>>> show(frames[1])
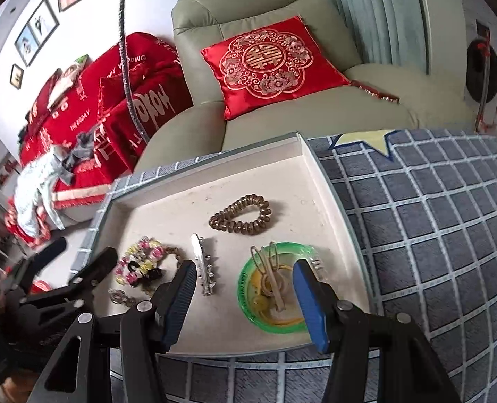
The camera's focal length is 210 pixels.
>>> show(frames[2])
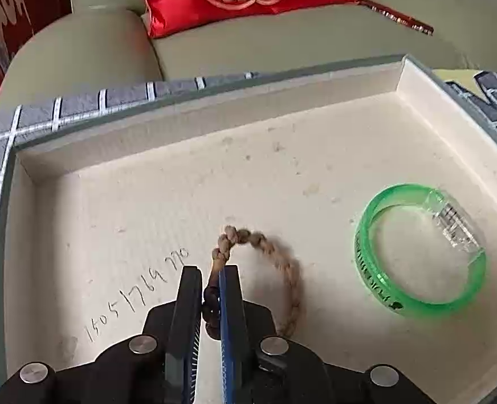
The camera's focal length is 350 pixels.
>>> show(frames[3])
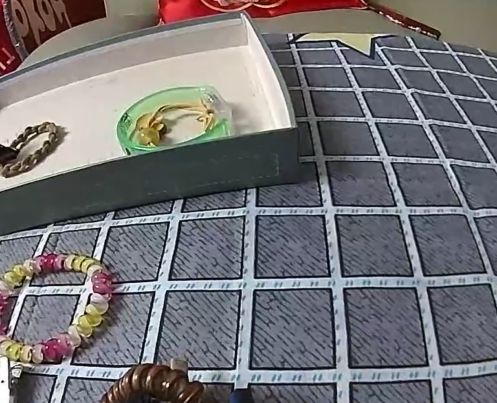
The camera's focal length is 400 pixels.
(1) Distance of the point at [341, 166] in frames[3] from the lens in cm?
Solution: 22.4
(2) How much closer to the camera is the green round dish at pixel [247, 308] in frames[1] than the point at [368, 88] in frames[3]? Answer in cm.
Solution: 13.9
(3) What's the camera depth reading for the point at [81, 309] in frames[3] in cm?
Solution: 17.0
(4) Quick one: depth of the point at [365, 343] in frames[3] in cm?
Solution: 14.7
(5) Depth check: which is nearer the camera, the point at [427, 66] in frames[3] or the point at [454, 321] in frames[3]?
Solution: point at [454, 321] in frames[3]
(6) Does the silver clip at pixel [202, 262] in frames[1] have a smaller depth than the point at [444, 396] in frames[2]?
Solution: no
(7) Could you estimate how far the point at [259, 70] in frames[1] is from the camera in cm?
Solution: 57.9
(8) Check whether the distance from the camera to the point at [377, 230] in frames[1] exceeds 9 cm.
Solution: yes
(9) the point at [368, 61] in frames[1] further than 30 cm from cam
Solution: yes
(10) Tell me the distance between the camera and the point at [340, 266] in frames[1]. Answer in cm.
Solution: 15.8
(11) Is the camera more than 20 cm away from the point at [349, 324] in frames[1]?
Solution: no
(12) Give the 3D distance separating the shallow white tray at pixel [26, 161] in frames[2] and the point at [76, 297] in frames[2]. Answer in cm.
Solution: 9.2
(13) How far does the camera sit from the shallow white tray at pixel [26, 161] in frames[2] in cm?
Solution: 18.1
